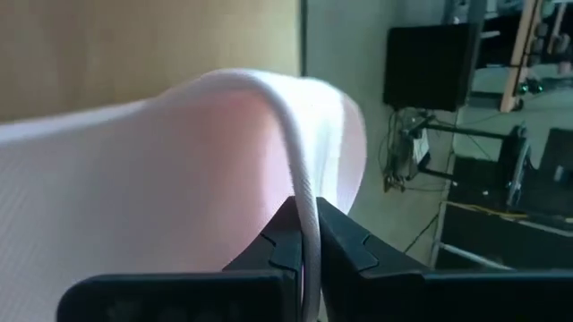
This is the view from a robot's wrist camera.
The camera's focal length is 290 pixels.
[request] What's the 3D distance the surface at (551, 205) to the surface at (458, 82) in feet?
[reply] The 3D distance between the surface at (551, 205) and the surface at (458, 82) comes to 5.2 feet.
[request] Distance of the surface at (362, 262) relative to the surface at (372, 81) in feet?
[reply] The real-world distance between the surface at (372, 81) and the surface at (362, 262) is approximately 7.9 feet.
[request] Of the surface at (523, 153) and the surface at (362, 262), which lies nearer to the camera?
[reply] In the comparison between the surface at (523, 153) and the surface at (362, 262), the closer to the camera is the surface at (362, 262).
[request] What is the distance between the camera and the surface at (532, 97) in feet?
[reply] The range from the camera to the surface at (532, 97) is 8.6 feet.
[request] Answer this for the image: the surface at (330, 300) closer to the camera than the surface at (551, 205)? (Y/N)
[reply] Y
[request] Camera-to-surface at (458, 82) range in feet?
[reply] Along the camera's viewing axis, the surface at (458, 82) is 6.8 feet out.
